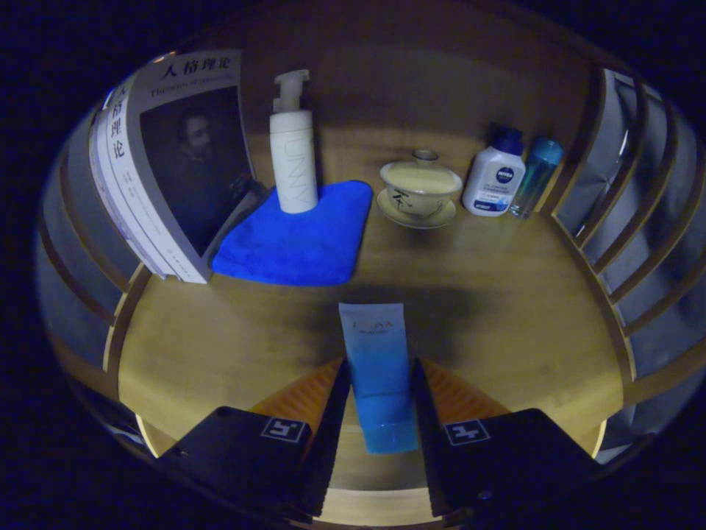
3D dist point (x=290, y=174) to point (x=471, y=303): 0.224m
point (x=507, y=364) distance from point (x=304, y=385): 0.142m
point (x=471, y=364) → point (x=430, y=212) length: 0.159m
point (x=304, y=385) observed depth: 0.106m
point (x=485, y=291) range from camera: 0.181m
